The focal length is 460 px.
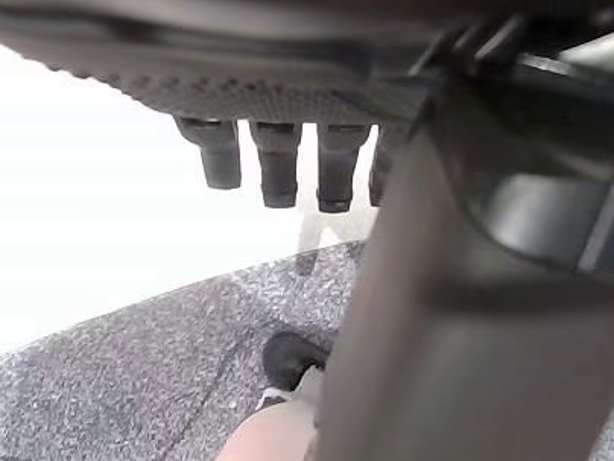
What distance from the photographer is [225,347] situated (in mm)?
519

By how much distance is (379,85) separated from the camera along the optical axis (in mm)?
63

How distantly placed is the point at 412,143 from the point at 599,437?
0.045m

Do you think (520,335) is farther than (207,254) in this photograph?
No

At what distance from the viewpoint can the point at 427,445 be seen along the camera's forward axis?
6.3 centimetres

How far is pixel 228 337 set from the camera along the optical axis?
52.0cm

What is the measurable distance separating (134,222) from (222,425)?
0.247 m

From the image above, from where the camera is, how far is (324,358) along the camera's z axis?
0.500 m

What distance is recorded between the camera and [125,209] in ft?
1.721

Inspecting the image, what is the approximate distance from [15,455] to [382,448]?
0.585 metres

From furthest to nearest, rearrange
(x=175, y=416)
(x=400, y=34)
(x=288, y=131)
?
(x=175, y=416), (x=288, y=131), (x=400, y=34)

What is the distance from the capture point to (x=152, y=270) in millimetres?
522

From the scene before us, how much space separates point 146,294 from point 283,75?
0.497 meters

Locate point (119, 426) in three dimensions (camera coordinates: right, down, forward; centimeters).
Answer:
(-20.7, 21.6, 50.9)

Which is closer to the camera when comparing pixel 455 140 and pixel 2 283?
pixel 455 140

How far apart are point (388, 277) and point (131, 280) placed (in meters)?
0.504

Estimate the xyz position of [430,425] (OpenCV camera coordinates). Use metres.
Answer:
(0.016, 0.026, 0.062)

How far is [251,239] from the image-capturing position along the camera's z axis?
0.529m

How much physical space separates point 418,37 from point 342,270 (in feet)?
1.588

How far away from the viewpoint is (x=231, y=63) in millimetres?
61

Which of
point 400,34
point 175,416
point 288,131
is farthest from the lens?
point 175,416

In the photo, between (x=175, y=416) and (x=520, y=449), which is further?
(x=175, y=416)

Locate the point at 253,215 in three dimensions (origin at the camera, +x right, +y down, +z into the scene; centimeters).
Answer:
(-6.2, -1.8, 53.1)
